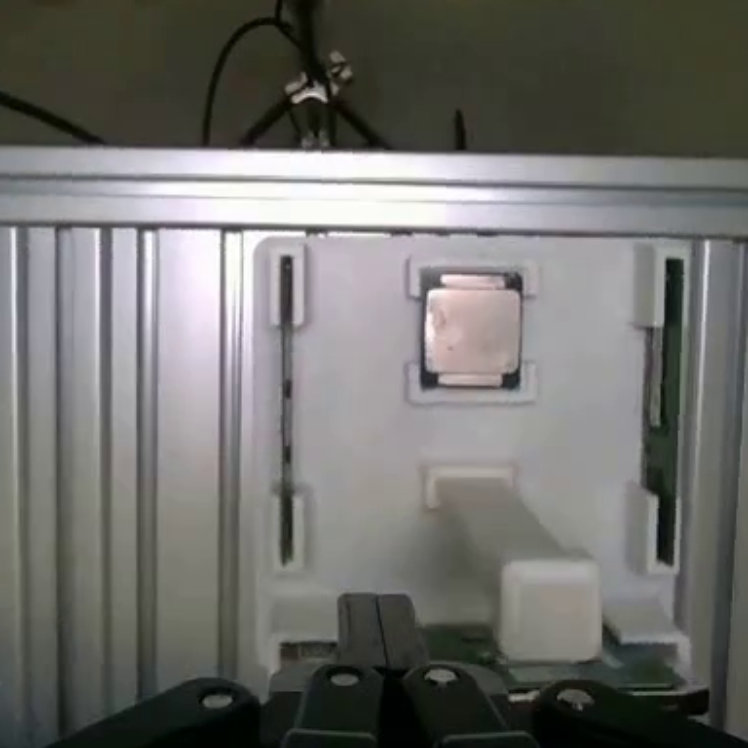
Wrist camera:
### Measure the width of the square silver processor chip located at 470,339 from the image.
About 4.3 cm.

### Estimate how far from the lens the square silver processor chip located at 470,339 is.
About 34.0 cm.

